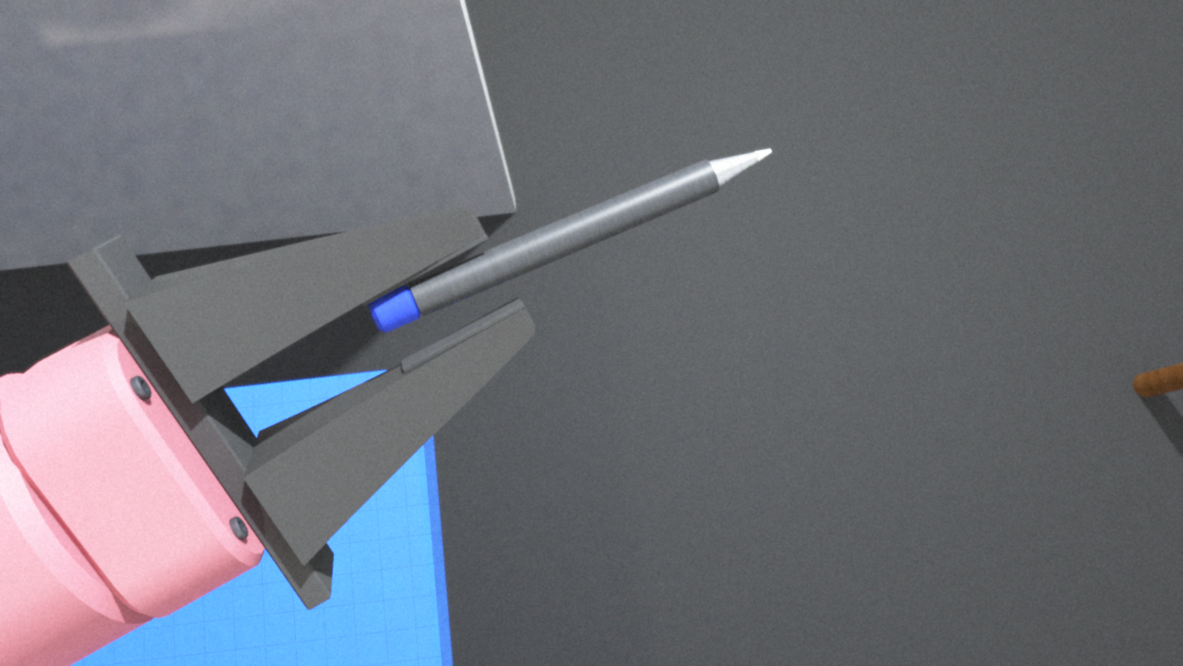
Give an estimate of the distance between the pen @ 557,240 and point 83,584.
Around 115 mm
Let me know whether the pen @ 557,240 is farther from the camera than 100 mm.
Yes
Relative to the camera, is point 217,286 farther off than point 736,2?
No
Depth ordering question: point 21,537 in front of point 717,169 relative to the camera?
Yes
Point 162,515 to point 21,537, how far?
Around 23 mm
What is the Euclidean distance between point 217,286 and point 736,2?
Around 1153 mm
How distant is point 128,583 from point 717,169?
Around 148 mm
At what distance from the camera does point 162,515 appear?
Around 183 mm
